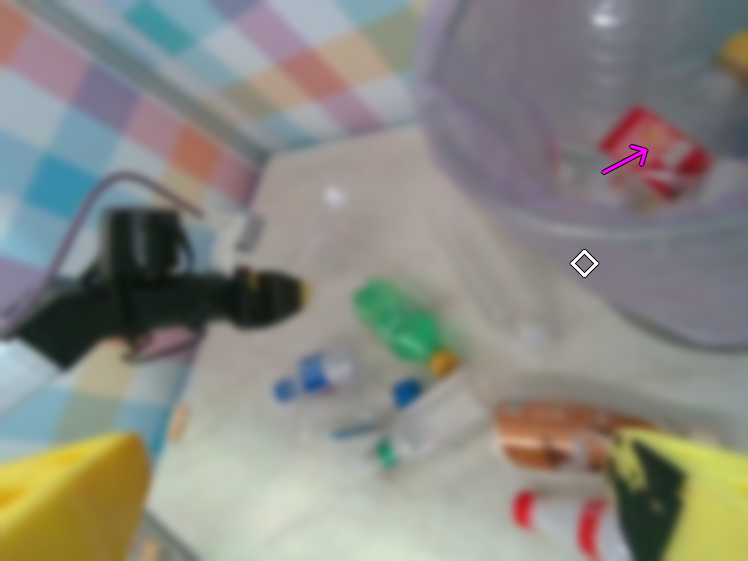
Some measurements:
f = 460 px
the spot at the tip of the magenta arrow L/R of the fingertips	Right.
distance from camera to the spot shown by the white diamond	209 millimetres.
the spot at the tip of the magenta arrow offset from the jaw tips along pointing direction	212 millimetres.
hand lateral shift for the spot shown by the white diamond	Right by 97 millimetres.
